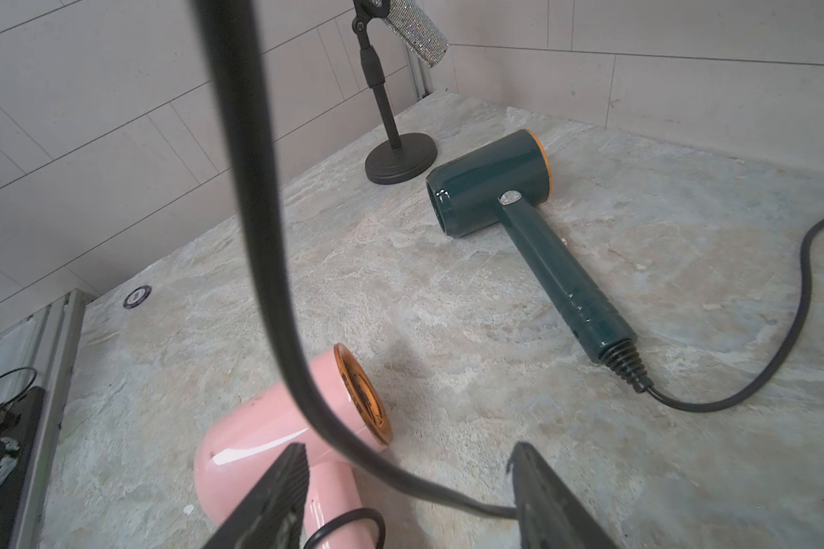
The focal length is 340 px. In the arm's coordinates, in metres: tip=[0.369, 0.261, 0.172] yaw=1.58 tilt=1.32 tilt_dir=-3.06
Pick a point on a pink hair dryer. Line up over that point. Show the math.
Pink hair dryer: at (242, 444)
Spot straight below the gripper: (409, 458)
Offset right in the picture: about -0.134 m
Offset up in the picture: about 0.051 m
Picture right, in the arm's axes = (cos(yaw), sin(yaw)) = (cos(1.58), sin(1.58)) = (-0.009, 1.000)
Picture up, in the arm's axes = (-sin(yaw), cos(yaw)) = (-1.000, -0.009)
Move = offset right * picture right + offset up * picture up = -0.134 * (-0.009, 1.000) + 0.051 * (-1.000, -0.009) = (-0.050, -0.134) m
Target = tip + move = (0.369, 0.261) + (-0.050, -0.134) = (0.319, 0.127) m
Distance to move = sqrt((-0.050)^2 + (-0.134)^2) = 0.143 m
Lined up before the move (within 0.02 m)? 0.143 >= 0.02, so no
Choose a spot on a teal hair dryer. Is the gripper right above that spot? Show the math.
Teal hair dryer: at (488, 188)
Spot straight below the gripper: (409, 458)
Offset right in the picture: about 0.054 m
Offset up in the picture: about 0.264 m
Picture right, in the arm's axes = (cos(yaw), sin(yaw)) = (cos(1.58), sin(1.58)) = (-0.009, 1.000)
Picture up, in the arm's axes = (-sin(yaw), cos(yaw)) = (-1.000, -0.009)
Move = offset right * picture right + offset up * picture up = 0.054 * (-0.009, 1.000) + 0.264 * (-1.000, -0.009) = (-0.264, 0.052) m
Target = tip + move = (0.369, 0.261) + (-0.264, 0.052) = (0.105, 0.313) m
Distance to move = sqrt((-0.264)^2 + 0.052^2) = 0.269 m
Lined up (within 0.02 m)? 0.269 >= 0.02, so no
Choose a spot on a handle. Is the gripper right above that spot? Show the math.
Handle: at (599, 327)
Spot straight below the gripper: (409, 458)
Offset right in the picture: about 0.103 m
Offset up in the picture: about 0.113 m
Picture right, in the arm's axes = (cos(yaw), sin(yaw)) = (cos(1.58), sin(1.58)) = (-0.009, 1.000)
Picture up, in the arm's axes = (-sin(yaw), cos(yaw)) = (-1.000, -0.009)
Move = offset right * picture right + offset up * picture up = 0.103 * (-0.009, 1.000) + 0.113 * (-1.000, -0.009) = (-0.114, 0.102) m
Target = tip + move = (0.369, 0.261) + (-0.114, 0.102) = (0.255, 0.363) m
Distance to move = sqrt((-0.114)^2 + 0.102^2) = 0.153 m
Lined up (within 0.02 m)? 0.153 >= 0.02, so no
